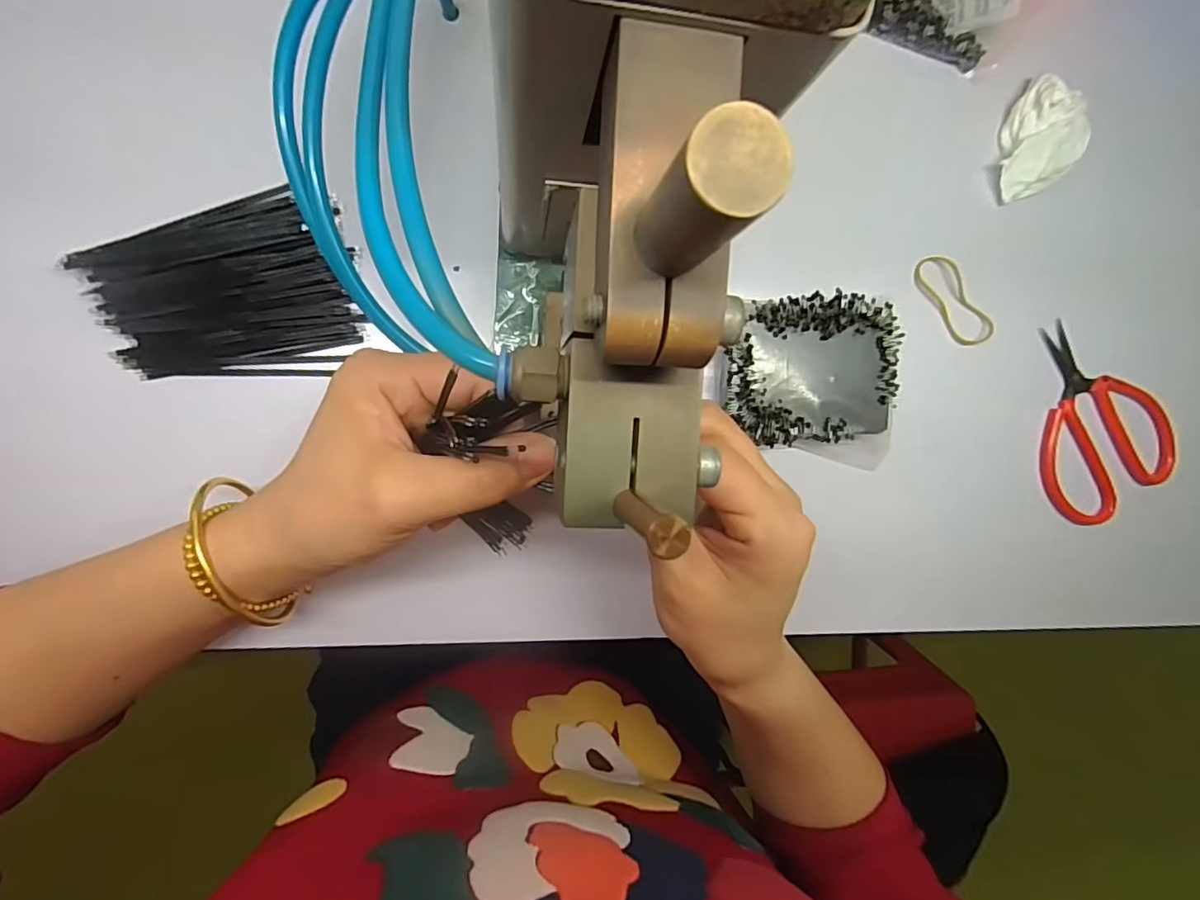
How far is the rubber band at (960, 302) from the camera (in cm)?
29.8
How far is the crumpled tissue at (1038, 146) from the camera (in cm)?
28.8
